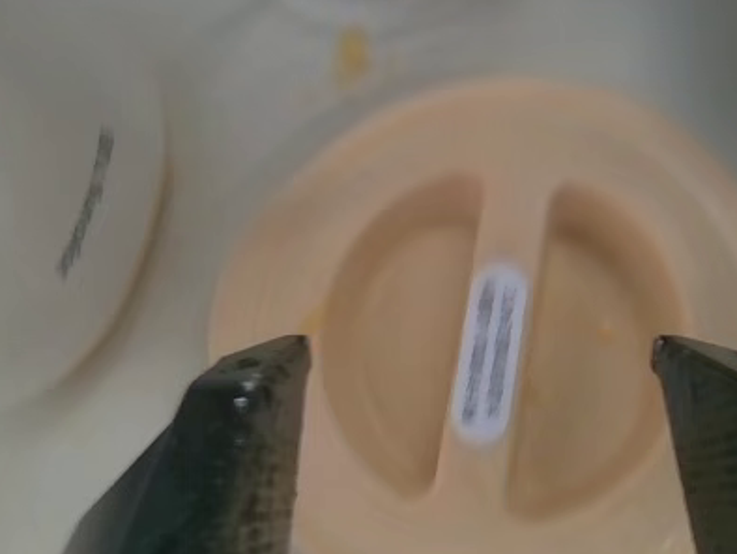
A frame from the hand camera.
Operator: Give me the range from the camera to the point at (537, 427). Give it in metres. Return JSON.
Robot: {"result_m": 0.148}
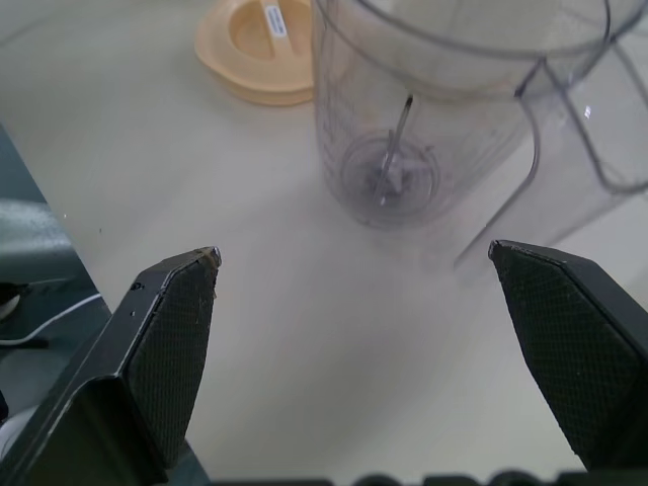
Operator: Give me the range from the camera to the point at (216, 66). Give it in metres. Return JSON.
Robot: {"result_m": 0.302}
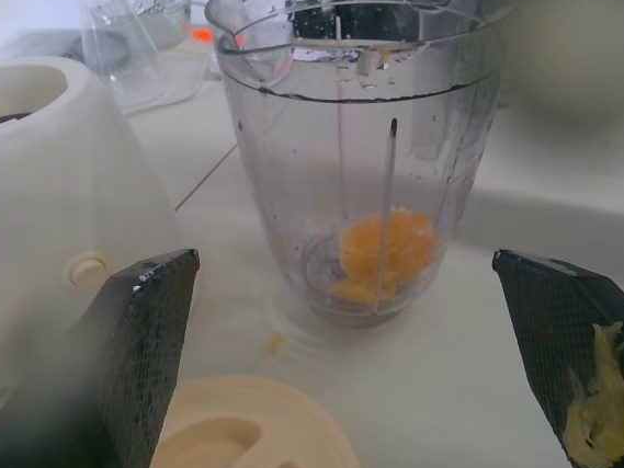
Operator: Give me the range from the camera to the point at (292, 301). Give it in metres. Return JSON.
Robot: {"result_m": 0.276}
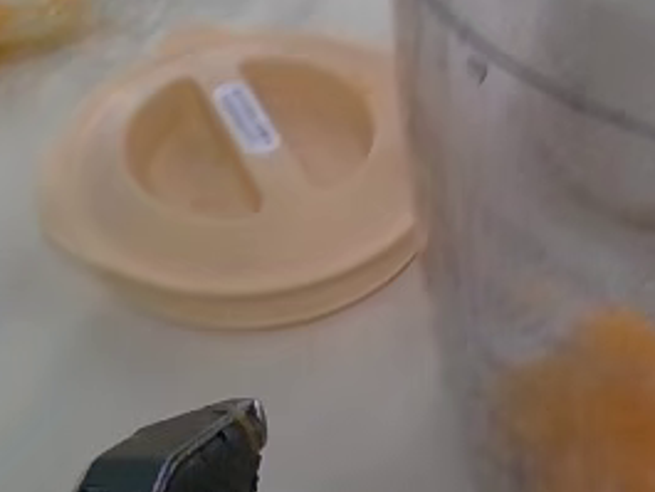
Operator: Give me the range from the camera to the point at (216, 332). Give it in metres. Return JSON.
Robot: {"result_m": 0.280}
